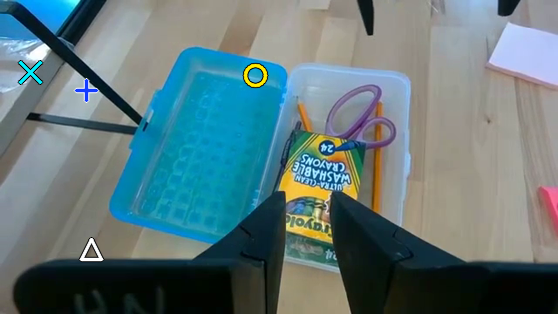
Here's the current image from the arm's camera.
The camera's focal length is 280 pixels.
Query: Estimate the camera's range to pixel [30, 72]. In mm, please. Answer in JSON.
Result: {"value_mm": 214}
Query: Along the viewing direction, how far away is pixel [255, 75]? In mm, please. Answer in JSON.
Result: {"value_mm": 359}
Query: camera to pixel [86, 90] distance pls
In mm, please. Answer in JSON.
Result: {"value_mm": 406}
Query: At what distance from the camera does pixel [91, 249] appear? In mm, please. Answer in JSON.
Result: {"value_mm": 302}
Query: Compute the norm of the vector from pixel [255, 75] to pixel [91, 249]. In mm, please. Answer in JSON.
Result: {"value_mm": 274}
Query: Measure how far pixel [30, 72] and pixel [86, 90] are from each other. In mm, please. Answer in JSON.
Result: {"value_mm": 215}
